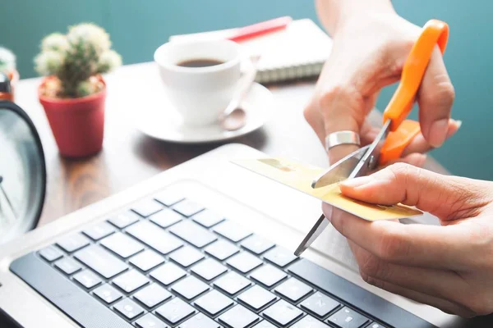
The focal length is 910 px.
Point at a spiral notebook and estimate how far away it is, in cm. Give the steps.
Position in the image: (281, 50)
Endpoints: (169, 40), (329, 53)
Size in pixels = √((329 - 169)² + (53 - 40)²) = 161 px
True size ≈ 18.1 cm
Distance from the camera = focal length · true size / size in pixels = 910 · 18.1 / 161 = 102.3 cm
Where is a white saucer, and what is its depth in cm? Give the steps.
Position in the image: (182, 134)
Endpoints: (136, 127), (271, 111)
Size in pixels = √((271 - 136)² + (127 - 111)²) = 136 px
True size ≈ 13.6 cm
Distance from the camera = focal length · true size / size in pixels = 910 · 13.6 / 136 = 91.0 cm
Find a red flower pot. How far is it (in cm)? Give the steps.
Position in the image: (76, 122)
Endpoints: (47, 77), (95, 152)
Size in pixels = √((95 - 47)² + (152 - 77)²) = 89 px
True size ≈ 8.3 cm
Distance from the camera = focal length · true size / size in pixels = 910 · 8.3 / 89 = 84.9 cm
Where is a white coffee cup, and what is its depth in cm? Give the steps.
Position in the image: (199, 80)
Endpoints: (195, 41), (204, 125)
Size in pixels = √((204 - 195)² + (125 - 41)²) = 84 px
True size ≈ 8.2 cm
Distance from the camera = focal length · true size / size in pixels = 910 · 8.2 / 84 = 88.8 cm
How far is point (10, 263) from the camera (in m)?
0.69
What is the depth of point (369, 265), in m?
0.65
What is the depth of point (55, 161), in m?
0.86
